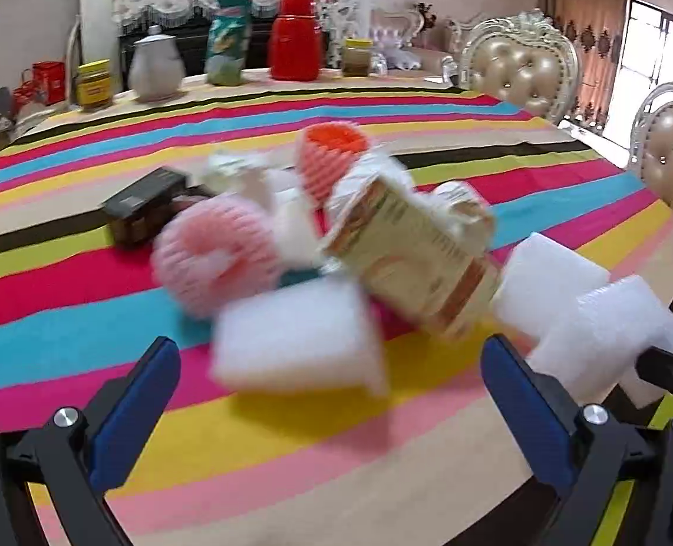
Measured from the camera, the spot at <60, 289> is 24 cm away.
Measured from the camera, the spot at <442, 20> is 336 cm away.
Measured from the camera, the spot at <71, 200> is 34 cm away.
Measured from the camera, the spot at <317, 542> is 14 cm away.
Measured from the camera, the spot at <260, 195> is 29 cm away.
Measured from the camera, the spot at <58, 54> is 207 cm away.
